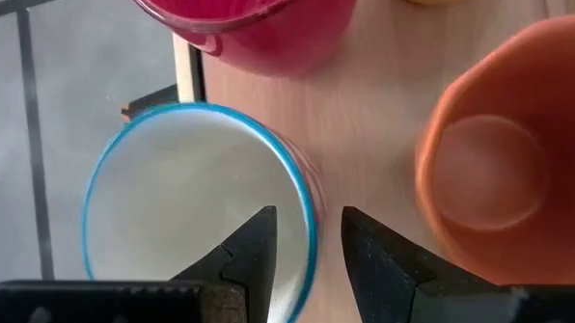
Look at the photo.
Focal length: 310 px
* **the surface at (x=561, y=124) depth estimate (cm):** 14.0
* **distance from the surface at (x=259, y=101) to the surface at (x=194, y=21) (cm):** 10.0
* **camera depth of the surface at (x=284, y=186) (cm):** 12.9
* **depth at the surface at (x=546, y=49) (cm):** 9.3
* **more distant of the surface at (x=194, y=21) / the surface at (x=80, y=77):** surface at (x=80, y=77)
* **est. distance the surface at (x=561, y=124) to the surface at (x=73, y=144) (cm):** 156.5
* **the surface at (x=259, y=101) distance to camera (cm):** 20.1
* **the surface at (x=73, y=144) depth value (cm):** 131.3
